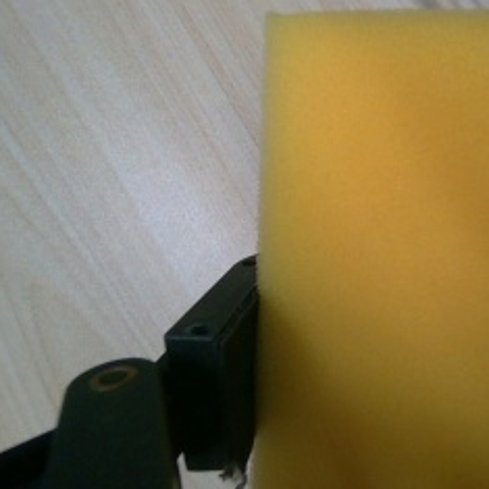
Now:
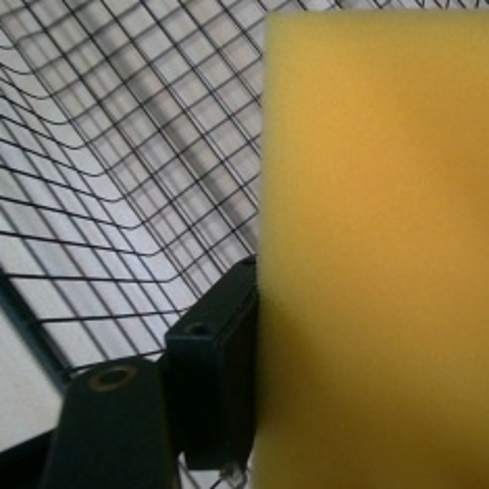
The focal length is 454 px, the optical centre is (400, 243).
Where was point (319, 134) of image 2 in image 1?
moved
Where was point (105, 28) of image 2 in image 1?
out of view
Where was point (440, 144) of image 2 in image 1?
moved
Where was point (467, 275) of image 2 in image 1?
moved
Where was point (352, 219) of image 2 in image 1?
moved
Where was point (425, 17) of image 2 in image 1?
moved
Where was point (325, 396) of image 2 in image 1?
moved
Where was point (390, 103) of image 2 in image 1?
moved
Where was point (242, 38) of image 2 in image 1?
out of view
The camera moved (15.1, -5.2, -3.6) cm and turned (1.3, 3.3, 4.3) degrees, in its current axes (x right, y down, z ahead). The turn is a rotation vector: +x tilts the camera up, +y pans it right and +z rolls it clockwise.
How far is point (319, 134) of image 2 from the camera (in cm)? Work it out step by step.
Same point in image 1: it moved, so can't triangulate
Depth by eye: about 7.2 cm
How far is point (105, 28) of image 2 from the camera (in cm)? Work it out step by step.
Same point in image 1: out of view, so can't triangulate
Depth by eye: about 18.8 cm
